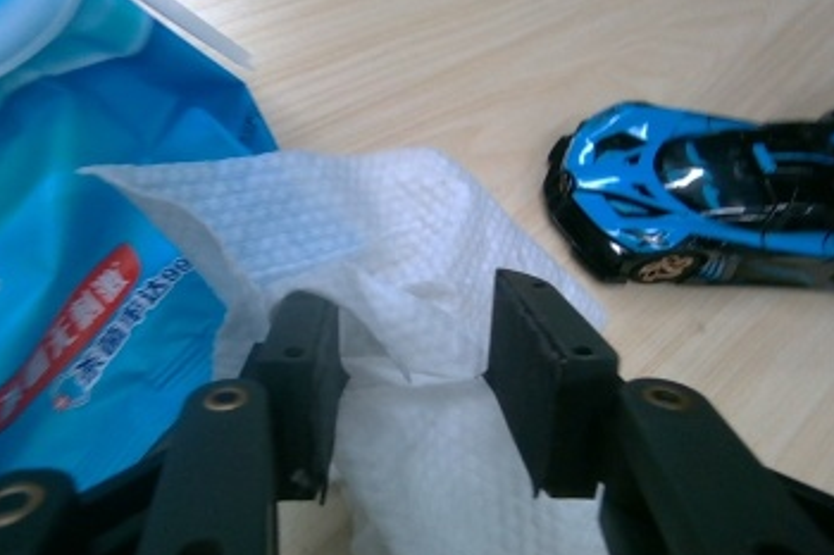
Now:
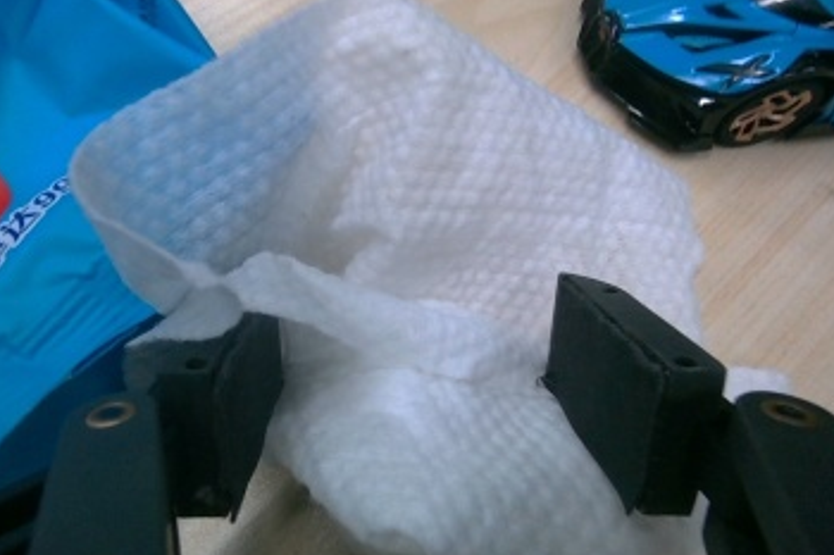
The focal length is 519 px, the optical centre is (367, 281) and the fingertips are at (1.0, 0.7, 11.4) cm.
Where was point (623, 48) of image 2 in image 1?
[574, 202]
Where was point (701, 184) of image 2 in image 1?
[617, 308]
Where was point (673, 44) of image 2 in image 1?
[608, 206]
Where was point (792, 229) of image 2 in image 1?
[671, 351]
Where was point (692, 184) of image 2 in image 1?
[610, 307]
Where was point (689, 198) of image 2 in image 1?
[607, 317]
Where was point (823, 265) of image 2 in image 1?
[689, 378]
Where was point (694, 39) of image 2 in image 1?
[622, 205]
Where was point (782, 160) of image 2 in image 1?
[672, 298]
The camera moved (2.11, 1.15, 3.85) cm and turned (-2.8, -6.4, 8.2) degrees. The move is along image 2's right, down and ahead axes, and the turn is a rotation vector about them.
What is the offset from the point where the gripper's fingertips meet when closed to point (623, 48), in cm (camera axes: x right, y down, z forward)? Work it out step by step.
In image 1: (574, 202)
Lens distortion: small
Without the rotation = (574, 202) rotated by (2.8, 6.4, -8.2) degrees = (631, 136)
Disparity in y = 136 − 48 = 88 px
Pixels from centre = 136 − 281 = -145 px
Depth = (focal length × move down − pixels from centre × move ahead) ÷ disparity = (519 × 1.15 − (-145) × 3.85) ÷ 88 = (596.85 − (-558.25)) ÷ 88 = 1155.1 ÷ 88 = 13.1 cm
Right of the camera = (x − centre x) × depth ÷ focal length = (623 − 367) × 13.1 ÷ 519 = 6.5 cm
Down from the camera = (y − centre y) × depth ÷ focal length = (48 − 281) × 13.1 ÷ 519 = -5.9 cm
Offset = (right, down, depth) − fingertips = (6.5, -5.9, 13.1) − (1.0, 0.7, 11.4) = (5.5, -6.6, 1.7) cm
Between the fingers? no
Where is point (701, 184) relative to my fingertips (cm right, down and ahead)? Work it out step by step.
In image 1: (617, 308)
Lens distortion: small
Without the rotation = (617, 308) rotated by (2.8, 6.4, -8.2) degrees = (692, 241)
Disparity in y = 241 − 184 = 57 px
Pixels from centre = 241 − 281 = -40 px
Depth = (focal length × move down − pixels from centre × move ahead) ÷ disparity = (519 × 1.15 − (-40) × 3.85) ÷ 57 = (596.85 − (-154)) ÷ 57 = 750.85 ÷ 57 = 13.2 cm
Right of the camera = (x − centre x) × depth ÷ focal length = (701 − 367) × 13.2 ÷ 519 = 8.5 cm
Down from the camera = (y − centre y) × depth ÷ focal length = (184 − 281) × 13.2 ÷ 519 = -2.5 cm
Offset = (right, down, depth) − fingertips = (8.5, -2.5, 13.2) − (1.0, 0.7, 11.4) = (7.5, -3.2, 1.8) cm
Between the fingers? no
